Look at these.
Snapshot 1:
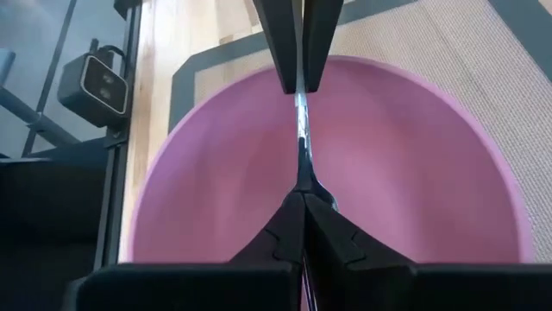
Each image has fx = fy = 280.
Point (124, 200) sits 8.7 inches from the camera.
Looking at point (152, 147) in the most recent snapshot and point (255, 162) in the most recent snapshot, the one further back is point (152, 147) in the most recent snapshot.
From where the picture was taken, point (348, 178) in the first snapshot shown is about 6.3 inches away.
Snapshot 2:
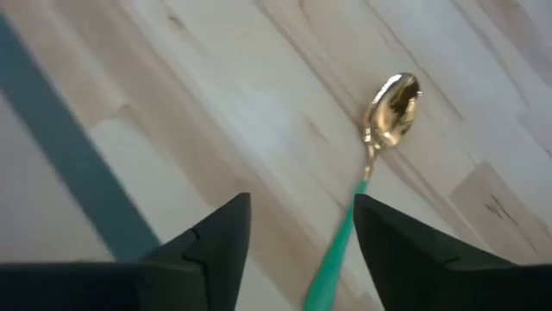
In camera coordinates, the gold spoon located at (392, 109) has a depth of 6.9 inches.
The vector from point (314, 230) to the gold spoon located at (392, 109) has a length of 3.5 inches.
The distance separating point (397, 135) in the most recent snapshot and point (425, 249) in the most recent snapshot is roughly 4.7 inches.
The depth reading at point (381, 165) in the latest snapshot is 6.6 inches.
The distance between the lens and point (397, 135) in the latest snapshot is 6.8 inches.
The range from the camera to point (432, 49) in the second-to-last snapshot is 7.6 inches.
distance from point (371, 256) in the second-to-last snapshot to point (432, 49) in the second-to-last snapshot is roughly 7.3 inches
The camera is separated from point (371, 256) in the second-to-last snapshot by 2.4 inches.
